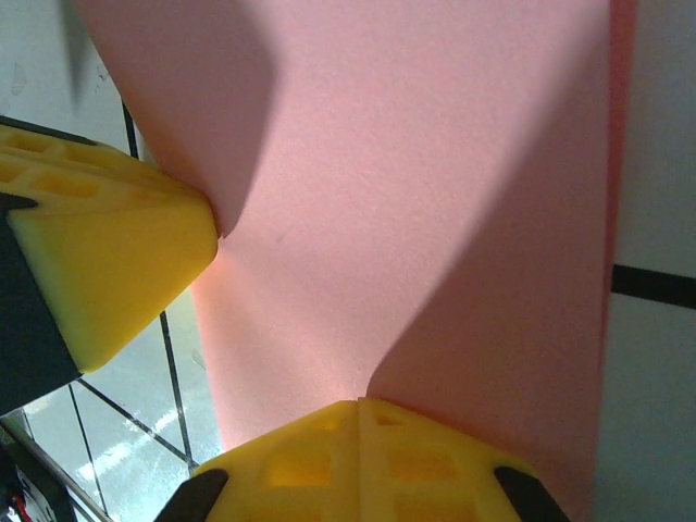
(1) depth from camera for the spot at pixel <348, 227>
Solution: From the viewpoint of this photo, the spot at pixel <348, 227> is 3.2 in away.
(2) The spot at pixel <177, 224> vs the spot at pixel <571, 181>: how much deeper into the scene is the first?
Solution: Subtracting the depth of the spot at pixel <571, 181> from that of the spot at pixel <177, 224> gives 1.4 in.
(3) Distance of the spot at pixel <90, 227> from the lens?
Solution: The estimated depth of the spot at pixel <90, 227> from the camera is 3.0 in.
